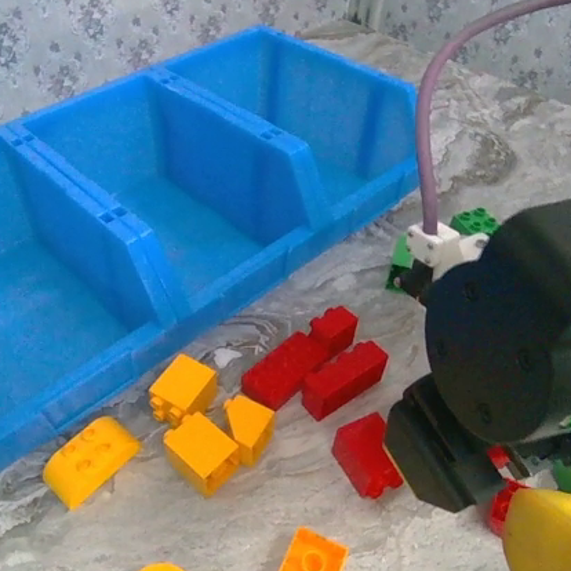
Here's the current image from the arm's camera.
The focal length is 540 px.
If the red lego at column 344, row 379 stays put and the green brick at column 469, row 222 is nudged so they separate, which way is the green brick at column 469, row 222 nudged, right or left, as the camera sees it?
right
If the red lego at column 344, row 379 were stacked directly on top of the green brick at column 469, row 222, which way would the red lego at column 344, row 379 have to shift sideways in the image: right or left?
right
